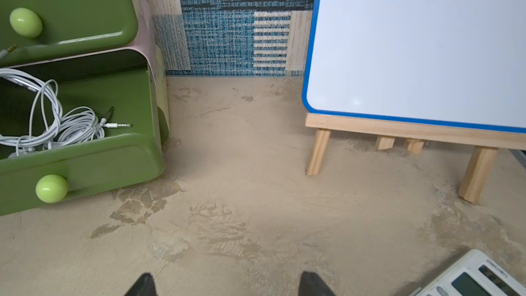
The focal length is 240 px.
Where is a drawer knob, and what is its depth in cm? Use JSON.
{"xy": [26, 21], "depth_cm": 23.3}
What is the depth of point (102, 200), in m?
0.330
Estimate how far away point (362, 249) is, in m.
0.265
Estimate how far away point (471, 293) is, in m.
0.221
